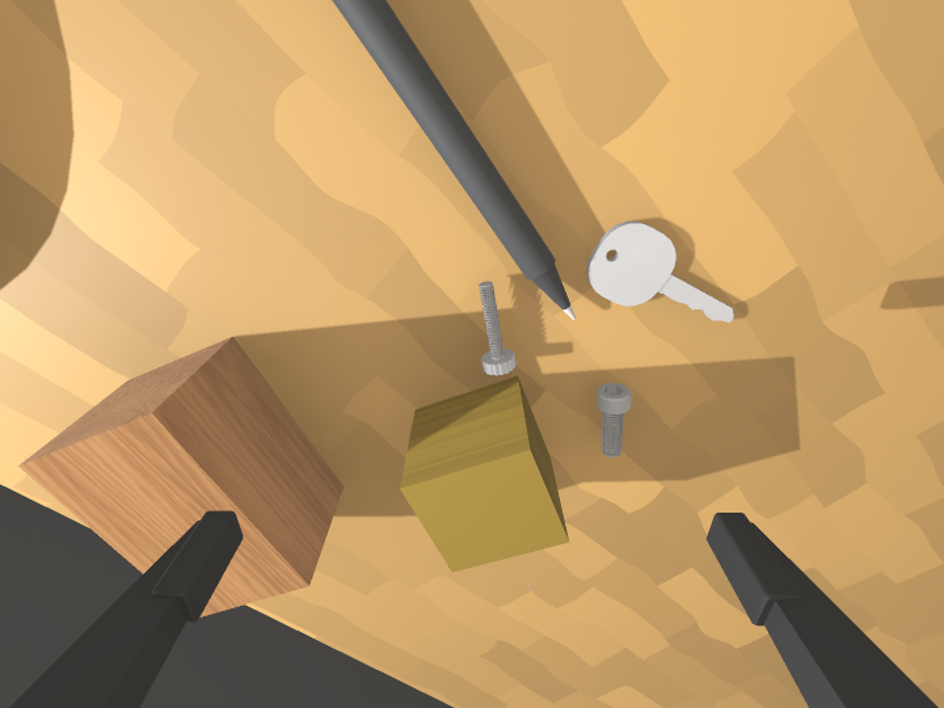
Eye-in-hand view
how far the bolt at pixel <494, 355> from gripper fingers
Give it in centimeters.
7.4 centimeters
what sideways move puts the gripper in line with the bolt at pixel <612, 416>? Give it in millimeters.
right 52 millimeters
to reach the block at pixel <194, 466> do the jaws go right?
nope
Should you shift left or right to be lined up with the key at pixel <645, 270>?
right
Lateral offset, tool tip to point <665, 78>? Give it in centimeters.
right 5.3 centimeters
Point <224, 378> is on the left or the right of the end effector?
left
